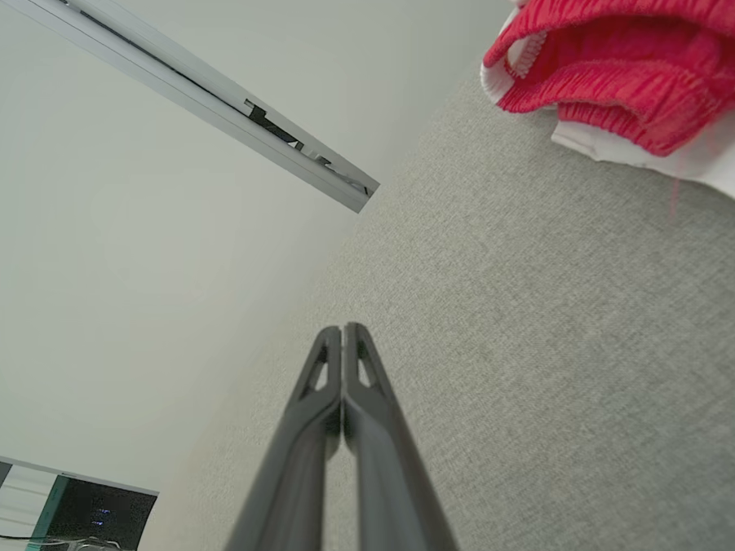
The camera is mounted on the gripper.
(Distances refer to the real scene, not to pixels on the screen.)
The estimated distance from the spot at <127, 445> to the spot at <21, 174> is 68.1 cm.
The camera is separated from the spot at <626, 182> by 17.3 cm.
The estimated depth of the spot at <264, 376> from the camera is 40.3 cm.
